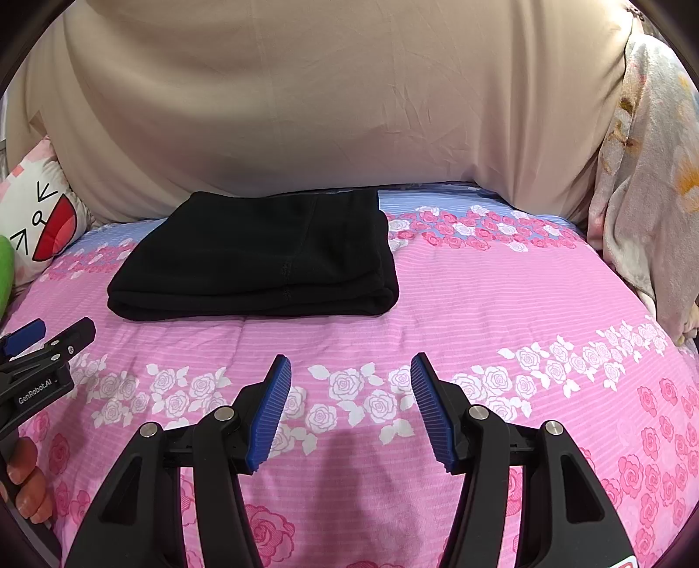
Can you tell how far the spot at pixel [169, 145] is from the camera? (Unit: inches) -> 14.5
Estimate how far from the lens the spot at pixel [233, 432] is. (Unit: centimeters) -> 7.1
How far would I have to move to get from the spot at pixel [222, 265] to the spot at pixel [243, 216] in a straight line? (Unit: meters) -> 0.097
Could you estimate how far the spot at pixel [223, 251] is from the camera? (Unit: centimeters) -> 24.5
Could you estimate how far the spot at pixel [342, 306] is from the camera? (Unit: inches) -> 9.1
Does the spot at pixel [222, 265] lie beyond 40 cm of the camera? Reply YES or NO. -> NO
